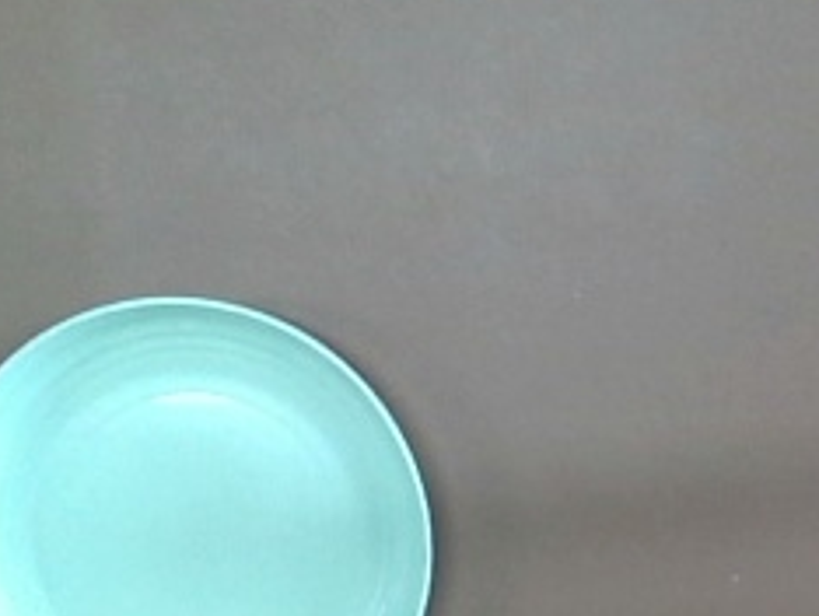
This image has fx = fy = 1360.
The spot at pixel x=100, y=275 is 0.0 inches above the table.
